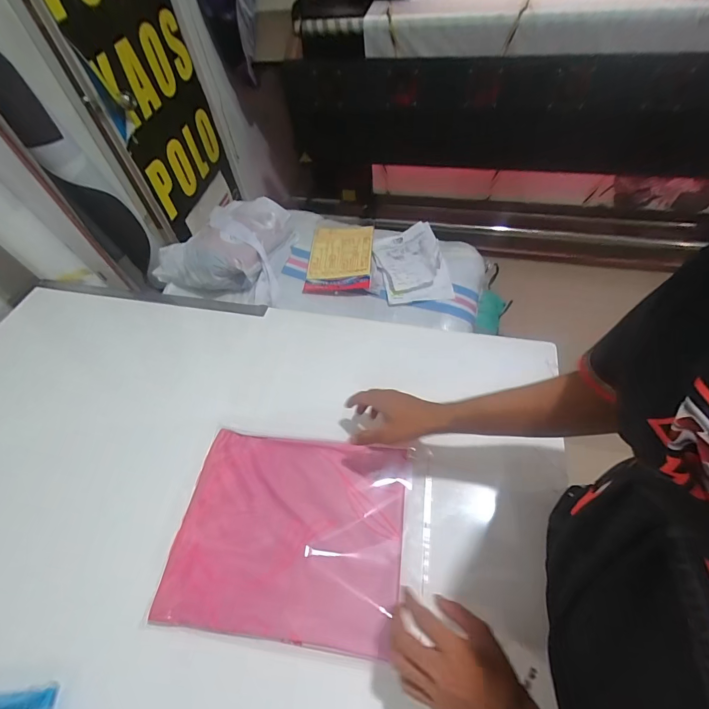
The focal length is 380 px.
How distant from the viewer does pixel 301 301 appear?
93.0 cm

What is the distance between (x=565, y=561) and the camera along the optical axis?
1.214 feet

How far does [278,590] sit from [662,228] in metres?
2.00

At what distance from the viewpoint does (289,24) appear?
1.59 m

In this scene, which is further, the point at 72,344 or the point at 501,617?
the point at 72,344

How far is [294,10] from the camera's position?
1.53 meters

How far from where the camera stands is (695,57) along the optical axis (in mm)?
1143

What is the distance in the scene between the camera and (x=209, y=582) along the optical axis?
506mm

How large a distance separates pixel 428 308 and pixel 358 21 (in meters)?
1.38

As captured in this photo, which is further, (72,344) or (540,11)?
(540,11)

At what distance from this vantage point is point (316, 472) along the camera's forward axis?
59.6 cm

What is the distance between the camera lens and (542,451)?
588 millimetres

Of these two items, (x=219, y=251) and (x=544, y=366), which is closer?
(x=544, y=366)

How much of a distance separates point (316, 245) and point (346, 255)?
0.303ft

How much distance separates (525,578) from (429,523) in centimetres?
13.6

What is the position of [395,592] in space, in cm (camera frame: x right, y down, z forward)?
(5.2, 30.3, 48.3)

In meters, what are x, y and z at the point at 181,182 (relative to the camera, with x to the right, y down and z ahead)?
(-0.720, -0.716, 1.580)

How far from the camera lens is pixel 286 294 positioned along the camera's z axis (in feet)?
3.03

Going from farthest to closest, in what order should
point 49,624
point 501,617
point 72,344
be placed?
point 72,344 → point 49,624 → point 501,617

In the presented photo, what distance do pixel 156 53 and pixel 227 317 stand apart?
4.317 feet

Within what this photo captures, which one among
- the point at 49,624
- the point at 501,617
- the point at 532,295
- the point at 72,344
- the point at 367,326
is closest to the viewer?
the point at 501,617

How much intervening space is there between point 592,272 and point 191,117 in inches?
77.16

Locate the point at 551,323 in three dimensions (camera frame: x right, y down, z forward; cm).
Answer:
(98.4, -15.3, 189.6)
